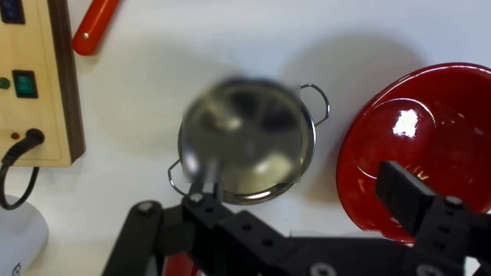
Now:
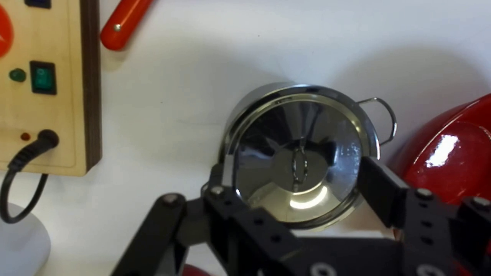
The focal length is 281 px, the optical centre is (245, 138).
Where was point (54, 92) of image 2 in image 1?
[36, 96]
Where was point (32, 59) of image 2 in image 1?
[13, 68]
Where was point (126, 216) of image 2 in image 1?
[112, 200]
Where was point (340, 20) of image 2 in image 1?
[284, 16]
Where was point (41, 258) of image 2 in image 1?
[40, 241]
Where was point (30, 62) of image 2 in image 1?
[12, 71]
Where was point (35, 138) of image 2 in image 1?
[24, 136]
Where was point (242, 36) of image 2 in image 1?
[198, 36]
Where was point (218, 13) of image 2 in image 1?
[175, 16]
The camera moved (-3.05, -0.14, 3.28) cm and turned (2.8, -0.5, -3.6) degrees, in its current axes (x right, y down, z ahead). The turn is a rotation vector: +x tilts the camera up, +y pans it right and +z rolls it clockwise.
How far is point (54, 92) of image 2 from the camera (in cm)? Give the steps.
Match in image 1: (36, 96)
Lens distortion: small
Corrected for the turn = (36, 96) rotated by (-2.8, 0.5, 3.6) degrees = (44, 97)
Parallax in x = 44 - 54 = -10 px
Pixels from centre = 44 - 245 = -201 px
Depth = (focal length * move right - pixels from centre * move ahead) / parallax = (281 * (-3.05) - (-201) * 3.28) / (-10) = (-857.05 - (-659.28)) / (-10) = -197.77 / (-10) = 19.8 cm
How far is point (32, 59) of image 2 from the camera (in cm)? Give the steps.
Match in image 1: (13, 68)
Lens distortion: small
Corrected for the turn = (13, 68) rotated by (-2.8, 0.5, 3.6) degrees = (24, 69)
Parallax in y = 69 - 59 = 10 px
Pixels from centre = 69 - 138 = -69 px
Depth = (focal length * move down - pixels from centre * move ahead) / parallax = (281 * (-0.14) - (-69) * 3.28) / 10 = (-39.34 - (-226.32)) / 10 = 186.98 / 10 = 18.7 cm
